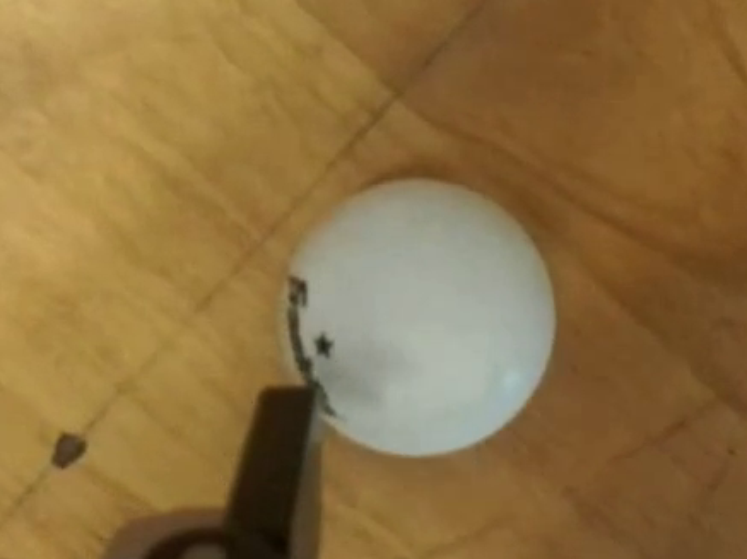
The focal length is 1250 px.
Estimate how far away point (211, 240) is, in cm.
19.8
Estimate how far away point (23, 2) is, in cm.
18.7
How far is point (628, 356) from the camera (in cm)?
21.1
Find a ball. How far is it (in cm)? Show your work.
Position in the image: (421, 289)
Edges: (338, 206), (501, 426)
Apparent span = sqrt((501 - 338)**2 + (426 - 206)**2) = 274 px
True span ~ 3.8 cm
Distance from the camera = focal length * true span / apparent span = 1250 * 3.8 / 274 = 17.3 cm
